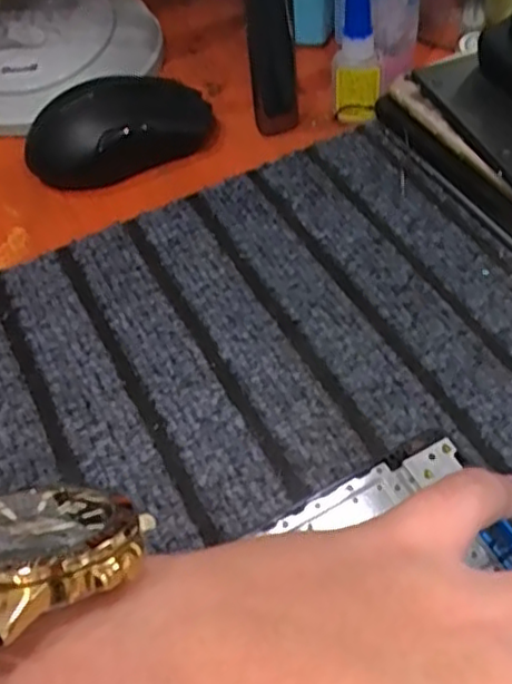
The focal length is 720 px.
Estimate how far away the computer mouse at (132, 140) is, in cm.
40.0
